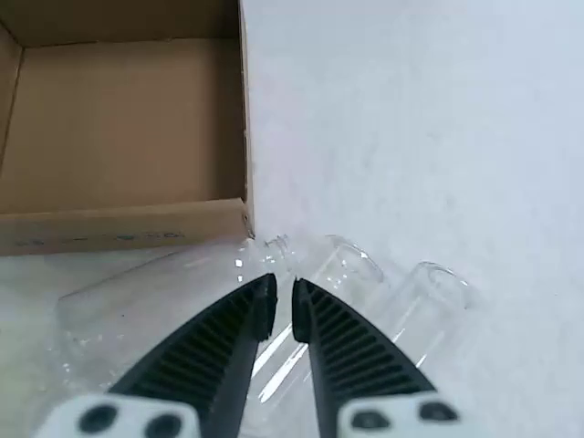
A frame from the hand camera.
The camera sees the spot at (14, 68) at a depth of 26 centimetres.
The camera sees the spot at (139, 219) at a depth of 19 centimetres.
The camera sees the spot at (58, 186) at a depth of 24 centimetres.
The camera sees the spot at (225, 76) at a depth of 27 centimetres.
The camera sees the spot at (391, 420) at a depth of 7 centimetres.
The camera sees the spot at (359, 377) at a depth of 9 centimetres.
